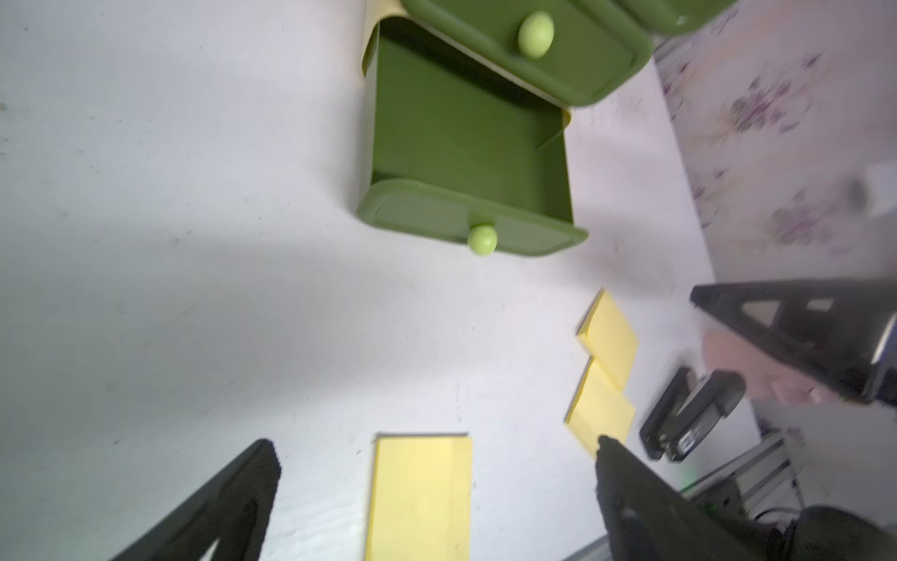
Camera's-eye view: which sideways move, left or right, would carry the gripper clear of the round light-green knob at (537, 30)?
left

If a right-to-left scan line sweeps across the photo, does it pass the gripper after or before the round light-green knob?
after

